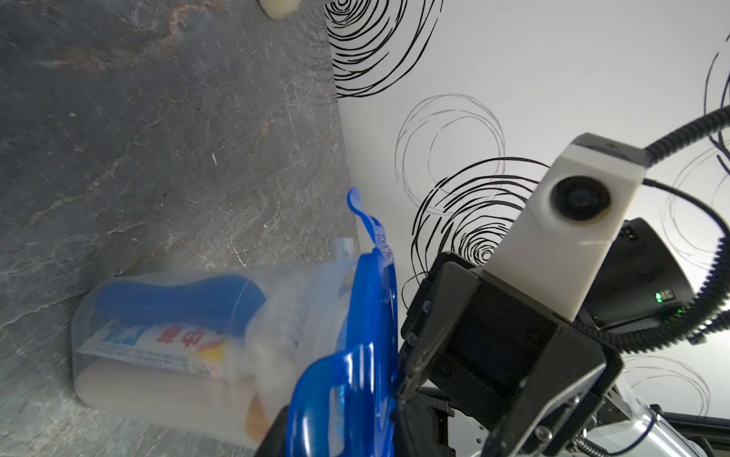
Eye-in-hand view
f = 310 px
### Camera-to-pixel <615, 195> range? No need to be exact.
Close to 14 cm.

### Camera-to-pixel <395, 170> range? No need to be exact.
Close to 61 cm.

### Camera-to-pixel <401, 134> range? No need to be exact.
Close to 59 cm.

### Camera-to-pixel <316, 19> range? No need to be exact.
Close to 46 cm.

